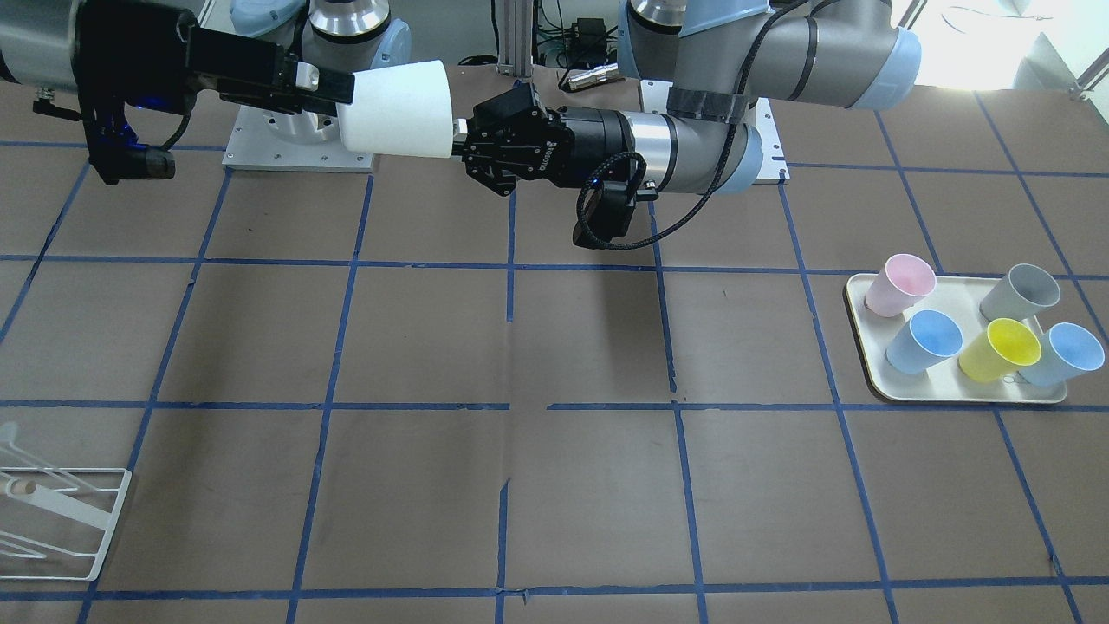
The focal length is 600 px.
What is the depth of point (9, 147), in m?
1.042
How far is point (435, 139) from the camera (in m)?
0.486
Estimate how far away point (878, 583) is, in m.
0.758
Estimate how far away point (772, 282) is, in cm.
98.2
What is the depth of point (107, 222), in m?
0.979
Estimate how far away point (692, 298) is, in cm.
94.9
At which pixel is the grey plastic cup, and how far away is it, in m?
(1025, 291), 0.925 m
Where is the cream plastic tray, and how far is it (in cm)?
(945, 348), 86.9 cm
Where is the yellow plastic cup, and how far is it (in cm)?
(1004, 346), 88.4 cm
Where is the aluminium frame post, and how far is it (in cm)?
(515, 17), 109.2 cm
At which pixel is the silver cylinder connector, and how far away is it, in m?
(602, 74), 1.187 m
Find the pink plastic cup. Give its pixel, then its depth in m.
(904, 279), 0.938 m
